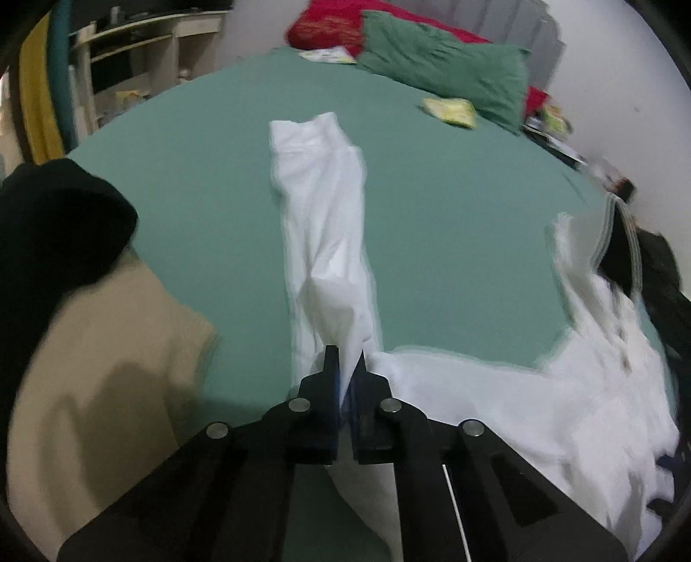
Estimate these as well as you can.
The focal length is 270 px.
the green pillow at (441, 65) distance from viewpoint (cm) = 63.5
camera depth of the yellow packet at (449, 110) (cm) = 46.9
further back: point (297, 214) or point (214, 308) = point (297, 214)
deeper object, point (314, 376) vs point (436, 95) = point (436, 95)
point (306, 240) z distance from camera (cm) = 17.5
